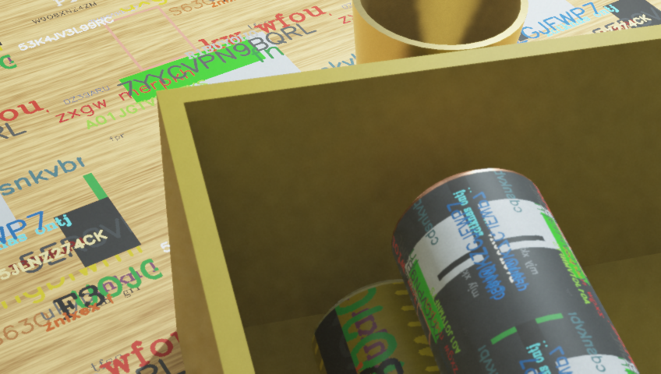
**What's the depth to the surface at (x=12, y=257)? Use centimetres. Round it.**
46

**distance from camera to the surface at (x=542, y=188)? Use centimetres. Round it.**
42

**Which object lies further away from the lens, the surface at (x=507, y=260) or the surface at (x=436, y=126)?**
surface at (x=436, y=126)

